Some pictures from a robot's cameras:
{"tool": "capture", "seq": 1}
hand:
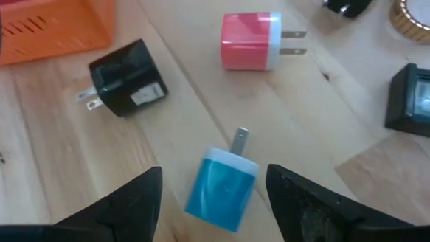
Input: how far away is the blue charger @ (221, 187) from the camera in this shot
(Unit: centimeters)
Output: 11.2 cm
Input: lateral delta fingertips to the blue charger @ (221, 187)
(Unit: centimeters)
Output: right by 0.2 cm
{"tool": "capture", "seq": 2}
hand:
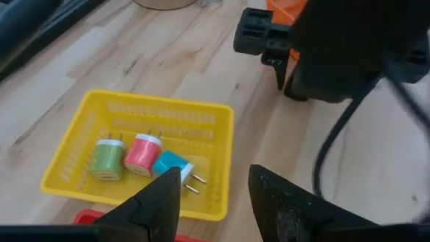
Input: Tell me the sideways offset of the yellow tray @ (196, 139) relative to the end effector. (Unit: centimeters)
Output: left by 1.0 cm
